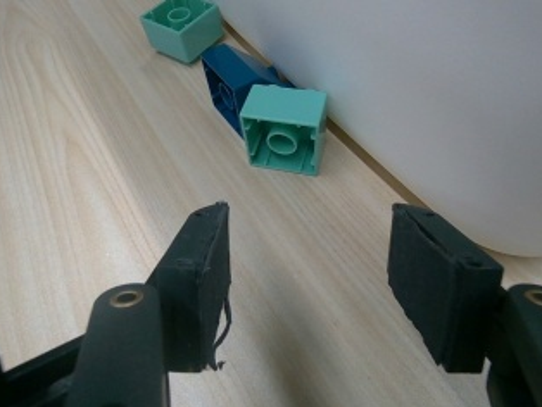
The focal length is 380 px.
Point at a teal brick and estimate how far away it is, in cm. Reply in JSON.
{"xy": [283, 111], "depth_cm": 14.6}
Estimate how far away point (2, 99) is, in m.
0.21
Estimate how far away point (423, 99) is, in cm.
11.4
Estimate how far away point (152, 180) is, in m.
0.17
